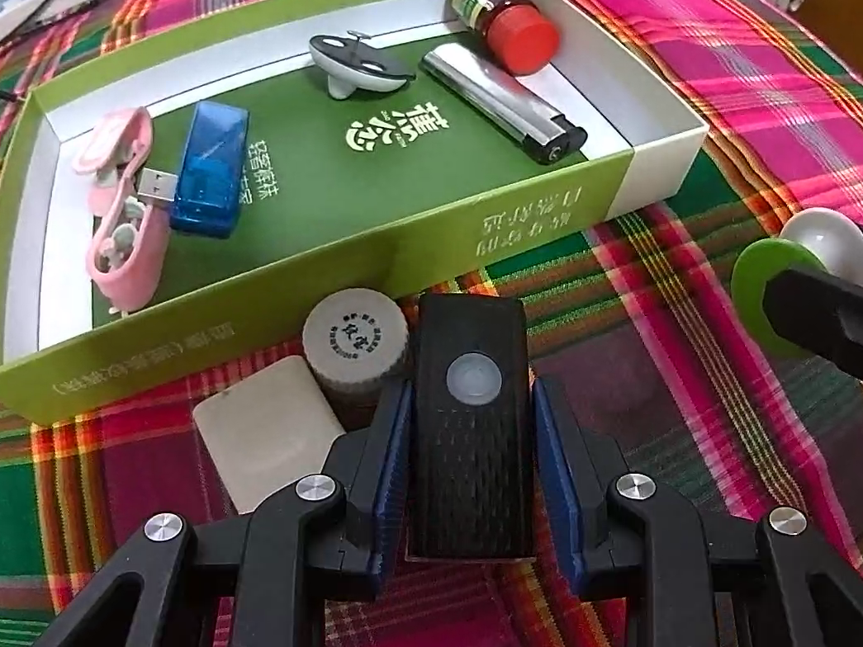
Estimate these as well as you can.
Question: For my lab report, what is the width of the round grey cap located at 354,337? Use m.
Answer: 0.027 m

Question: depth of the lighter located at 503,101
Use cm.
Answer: 19.0 cm

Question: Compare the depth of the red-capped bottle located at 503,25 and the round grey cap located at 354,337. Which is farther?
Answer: the red-capped bottle

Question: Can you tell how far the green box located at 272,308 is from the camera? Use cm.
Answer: 12.2 cm

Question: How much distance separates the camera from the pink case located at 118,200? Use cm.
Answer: 14.0 cm

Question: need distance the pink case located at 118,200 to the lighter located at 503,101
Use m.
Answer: 0.145 m

